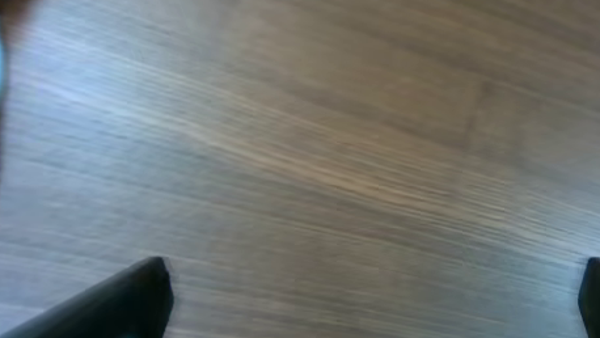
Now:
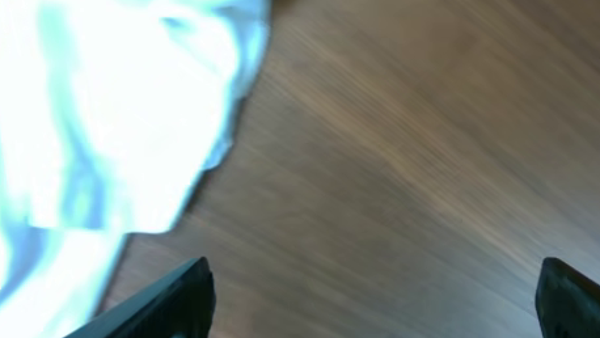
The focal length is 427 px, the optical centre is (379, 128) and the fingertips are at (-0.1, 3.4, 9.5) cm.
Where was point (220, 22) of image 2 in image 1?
out of view
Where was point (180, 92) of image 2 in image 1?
out of view
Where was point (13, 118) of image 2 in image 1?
out of view
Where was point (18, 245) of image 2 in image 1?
out of view
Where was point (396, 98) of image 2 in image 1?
[173, 68]
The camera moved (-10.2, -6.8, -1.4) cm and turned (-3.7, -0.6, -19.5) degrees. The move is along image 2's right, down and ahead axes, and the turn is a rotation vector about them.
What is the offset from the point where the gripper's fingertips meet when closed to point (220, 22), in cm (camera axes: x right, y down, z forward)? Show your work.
Match in image 1: out of view, so can't triangulate
Depth by eye ≈ 19.3 cm
Right of the camera = (x - centre x) * depth / focal length = (220 - 379) * 19.3 / 427 = -7.2 cm
Down from the camera = (y - centre y) * depth / focal length = (22 - 128) * 19.3 / 427 = -4.8 cm
Offset = (right, down, depth) - fingertips = (-7.2, -4.8, 19.3) - (-0.1, 3.4, 9.5) = (-7.1, -8.2, 9.8) cm
Between the fingers? no
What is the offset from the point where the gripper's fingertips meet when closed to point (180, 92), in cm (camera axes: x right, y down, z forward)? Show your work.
Match in image 1: out of view, so can't triangulate
Depth by eye ≈ 19.0 cm
Right of the camera = (x - centre x) * depth / focal length = (180 - 379) * 19.0 / 427 = -8.9 cm
Down from the camera = (y - centre y) * depth / focal length = (92 - 128) * 19.0 / 427 = -1.6 cm
Offset = (right, down, depth) - fingertips = (-8.9, -1.6, 19.0) - (-0.1, 3.4, 9.5) = (-8.8, -5.0, 9.5) cm
Between the fingers? no
